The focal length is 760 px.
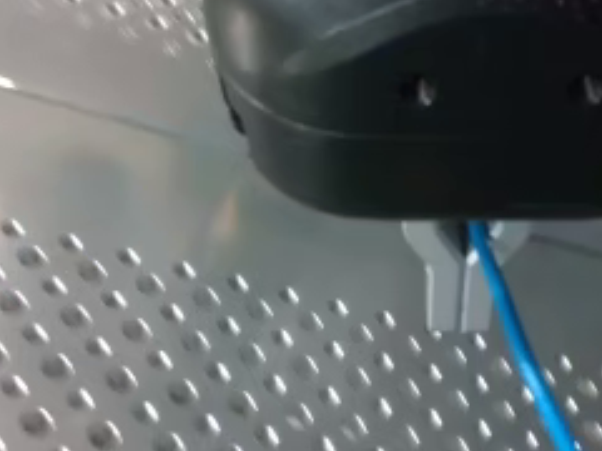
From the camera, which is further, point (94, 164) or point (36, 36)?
point (36, 36)

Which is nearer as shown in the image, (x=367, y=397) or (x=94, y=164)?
(x=367, y=397)

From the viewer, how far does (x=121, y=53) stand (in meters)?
0.365

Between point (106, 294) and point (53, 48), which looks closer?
point (106, 294)

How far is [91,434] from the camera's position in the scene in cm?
24.7

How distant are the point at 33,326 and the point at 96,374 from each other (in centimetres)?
2.7

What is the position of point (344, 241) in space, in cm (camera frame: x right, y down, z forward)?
(1.9, 0.7, 32.5)

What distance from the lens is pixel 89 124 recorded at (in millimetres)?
332

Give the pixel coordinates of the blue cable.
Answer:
(545, 407)

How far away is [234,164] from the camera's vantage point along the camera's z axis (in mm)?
338

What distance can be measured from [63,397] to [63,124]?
12.4cm

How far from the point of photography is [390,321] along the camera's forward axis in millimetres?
305

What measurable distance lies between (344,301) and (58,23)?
18.4 centimetres

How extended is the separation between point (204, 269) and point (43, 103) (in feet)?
0.330

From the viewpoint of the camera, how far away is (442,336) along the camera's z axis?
303mm

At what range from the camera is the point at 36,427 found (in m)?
0.245

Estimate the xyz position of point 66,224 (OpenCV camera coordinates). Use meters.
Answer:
(-0.086, 0.000, 0.297)

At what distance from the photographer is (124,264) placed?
29.1cm
